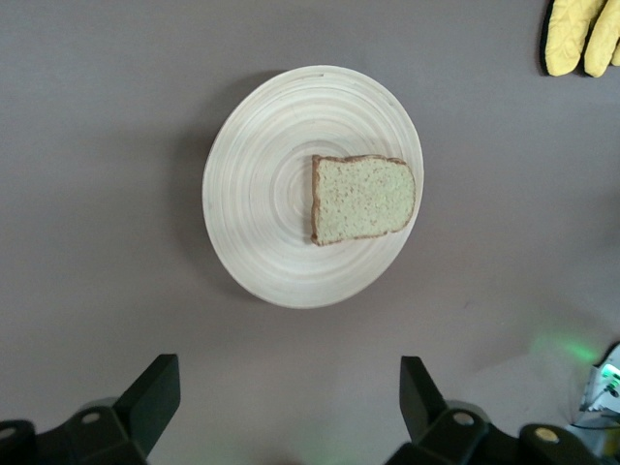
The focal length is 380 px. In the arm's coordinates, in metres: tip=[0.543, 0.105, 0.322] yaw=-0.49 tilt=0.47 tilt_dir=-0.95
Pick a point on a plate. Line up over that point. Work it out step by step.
Plate: at (311, 110)
Where the gripper would land: (191, 220)
Offset right in the picture ≈ 0.148 m
Offset up in the picture ≈ 0.121 m
Picture right, in the arm's axes = (cos(yaw), sin(yaw)) = (cos(-0.49), sin(-0.49)) = (0.882, -0.471)
Picture up, in the arm's axes = (-sin(yaw), cos(yaw)) = (0.471, 0.882)
Move = offset right * picture right + offset up * picture up = 0.148 * (0.882, -0.471) + 0.121 * (0.471, 0.882) = (0.188, 0.037) m
Goal = tip + move = (0.543, 0.105) + (0.188, 0.037) = (0.731, 0.142) m
Length of the move = sqrt(0.188^2 + 0.037^2) = 0.192 m
Already lined up (within 0.02 m)? 0.192 >= 0.02, so no
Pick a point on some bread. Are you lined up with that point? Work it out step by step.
Bread: at (362, 194)
Where the gripper would land: (191, 220)
Offset right in the picture ≈ 0.217 m
Offset up in the picture ≈ 0.015 m
Picture right, in the arm's axes = (cos(yaw), sin(yaw)) = (cos(-0.49), sin(-0.49)) = (0.882, -0.471)
Picture up, in the arm's axes = (-sin(yaw), cos(yaw)) = (0.471, 0.882)
Move = offset right * picture right + offset up * picture up = 0.217 * (0.882, -0.471) + 0.015 * (0.471, 0.882) = (0.198, -0.089) m
Goal = tip + move = (0.543, 0.105) + (0.198, -0.089) = (0.741, 0.016) m
Length of the move = sqrt(0.198^2 + (-0.089)^2) = 0.217 m
Lined up (within 0.02 m)? 0.217 >= 0.02, so no
